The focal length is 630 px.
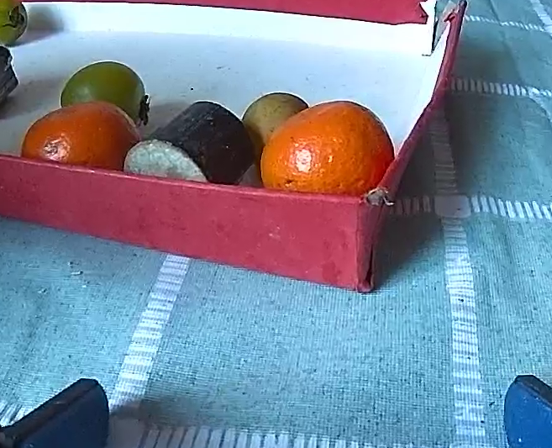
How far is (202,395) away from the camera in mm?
162

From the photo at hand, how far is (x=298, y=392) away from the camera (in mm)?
162

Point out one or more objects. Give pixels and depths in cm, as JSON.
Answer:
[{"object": "red tray", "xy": [180, 214], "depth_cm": 19.2}]

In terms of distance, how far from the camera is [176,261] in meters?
0.206

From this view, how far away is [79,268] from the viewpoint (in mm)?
205

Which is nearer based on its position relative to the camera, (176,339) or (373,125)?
(176,339)

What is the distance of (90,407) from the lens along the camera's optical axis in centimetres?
11.8

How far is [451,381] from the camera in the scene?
0.163 meters

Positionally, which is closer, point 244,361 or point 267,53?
point 244,361

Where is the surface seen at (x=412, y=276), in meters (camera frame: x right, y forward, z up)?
(0.043, 0.196, -0.017)

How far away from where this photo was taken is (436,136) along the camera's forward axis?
265 millimetres

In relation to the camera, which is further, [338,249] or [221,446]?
[338,249]

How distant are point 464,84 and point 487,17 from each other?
119 mm

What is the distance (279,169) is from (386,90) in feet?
0.384

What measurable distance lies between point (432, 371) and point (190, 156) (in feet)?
0.324

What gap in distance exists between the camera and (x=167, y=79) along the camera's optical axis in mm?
314

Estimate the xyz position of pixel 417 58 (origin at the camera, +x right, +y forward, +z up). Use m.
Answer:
(0.074, 0.320, 0.088)

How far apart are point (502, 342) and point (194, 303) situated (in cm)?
9.3
